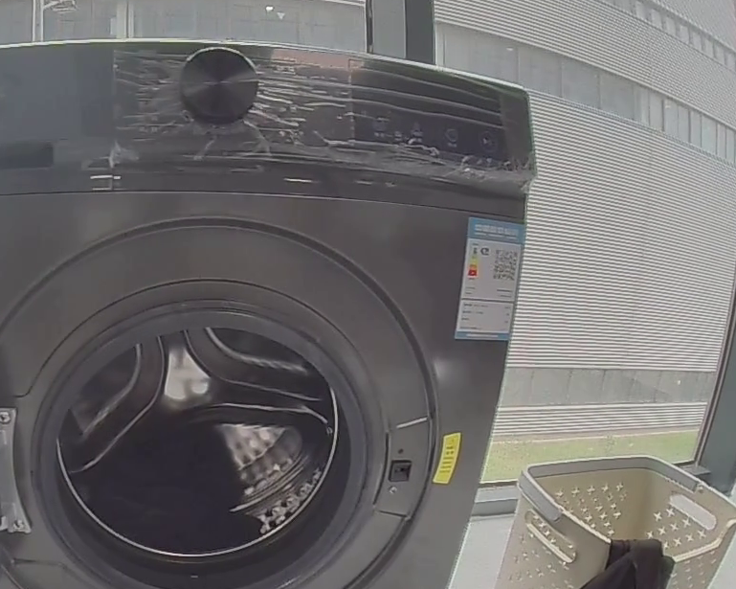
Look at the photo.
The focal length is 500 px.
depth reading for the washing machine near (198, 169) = 37 cm
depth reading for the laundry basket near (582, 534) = 67 cm
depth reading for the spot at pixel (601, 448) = 156 cm
